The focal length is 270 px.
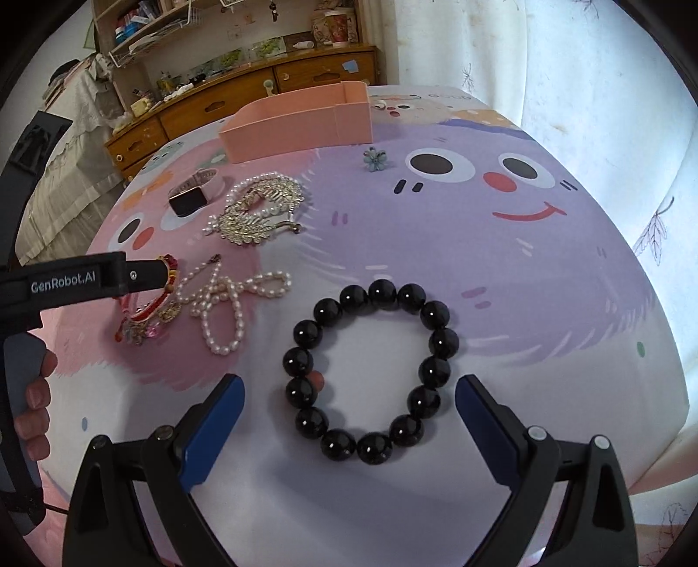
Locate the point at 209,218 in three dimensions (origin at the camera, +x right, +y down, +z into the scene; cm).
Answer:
(-13.1, -7.6, 21.5)

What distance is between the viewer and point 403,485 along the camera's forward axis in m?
0.10

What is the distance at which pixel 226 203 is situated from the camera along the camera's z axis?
21.4 cm

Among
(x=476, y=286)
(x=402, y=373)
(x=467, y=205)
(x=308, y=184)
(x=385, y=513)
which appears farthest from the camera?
(x=308, y=184)

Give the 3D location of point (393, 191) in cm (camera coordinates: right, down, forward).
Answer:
(3.5, -8.7, 20.0)

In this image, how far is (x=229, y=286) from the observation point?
16.1cm

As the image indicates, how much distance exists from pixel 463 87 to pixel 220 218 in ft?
1.76

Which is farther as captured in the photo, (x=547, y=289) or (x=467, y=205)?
(x=467, y=205)

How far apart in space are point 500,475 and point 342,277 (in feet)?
0.43

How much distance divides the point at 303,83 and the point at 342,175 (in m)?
0.79

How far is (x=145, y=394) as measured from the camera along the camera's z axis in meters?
0.13

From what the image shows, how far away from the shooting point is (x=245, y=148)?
253 millimetres

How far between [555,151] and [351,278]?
0.32m

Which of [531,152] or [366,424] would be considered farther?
[531,152]

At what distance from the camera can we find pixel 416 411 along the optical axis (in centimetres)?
10.8

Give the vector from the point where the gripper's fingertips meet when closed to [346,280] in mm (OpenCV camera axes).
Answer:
(-4, -49, 30)

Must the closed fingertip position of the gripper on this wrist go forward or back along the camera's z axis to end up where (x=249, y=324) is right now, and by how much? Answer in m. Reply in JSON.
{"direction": "forward", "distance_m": 0.022}

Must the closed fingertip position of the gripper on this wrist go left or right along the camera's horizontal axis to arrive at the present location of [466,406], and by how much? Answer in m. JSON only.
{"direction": "right", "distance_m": 0.048}

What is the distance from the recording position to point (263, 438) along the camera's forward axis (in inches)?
4.57

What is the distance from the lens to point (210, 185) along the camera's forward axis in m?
0.22

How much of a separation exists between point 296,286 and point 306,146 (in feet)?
0.62

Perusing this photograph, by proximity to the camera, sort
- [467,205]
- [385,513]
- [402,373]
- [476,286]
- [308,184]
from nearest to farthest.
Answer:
[385,513] < [402,373] < [476,286] < [467,205] < [308,184]

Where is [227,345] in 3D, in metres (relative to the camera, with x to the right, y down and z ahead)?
(-0.073, 0.027, 0.145)

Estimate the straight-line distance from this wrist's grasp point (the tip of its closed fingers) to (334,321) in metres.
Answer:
0.03

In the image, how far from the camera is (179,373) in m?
0.14

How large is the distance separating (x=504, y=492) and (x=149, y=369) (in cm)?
22.4

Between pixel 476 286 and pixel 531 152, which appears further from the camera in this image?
pixel 531 152
